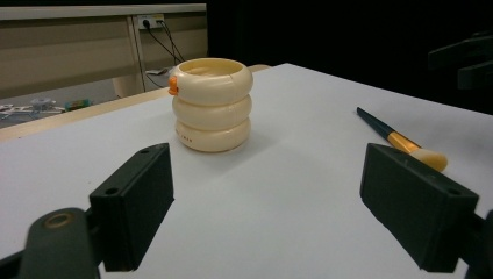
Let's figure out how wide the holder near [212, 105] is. roughly 9.6 centimeters
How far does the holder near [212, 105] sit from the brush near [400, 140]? roughly 25.7 centimeters
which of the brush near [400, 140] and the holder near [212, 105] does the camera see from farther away the brush
